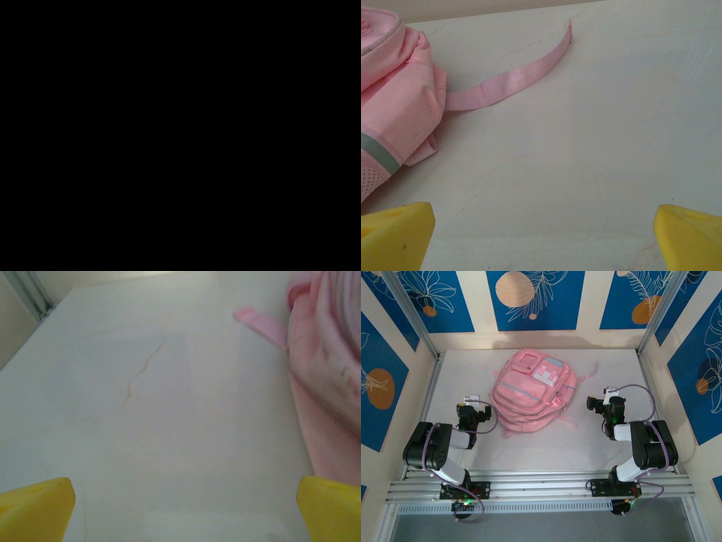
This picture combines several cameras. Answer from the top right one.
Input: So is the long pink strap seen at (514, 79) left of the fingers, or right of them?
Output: left
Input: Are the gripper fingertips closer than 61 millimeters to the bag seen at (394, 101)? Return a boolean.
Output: false
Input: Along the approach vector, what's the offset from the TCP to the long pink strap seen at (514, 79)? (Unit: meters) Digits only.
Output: 0.186
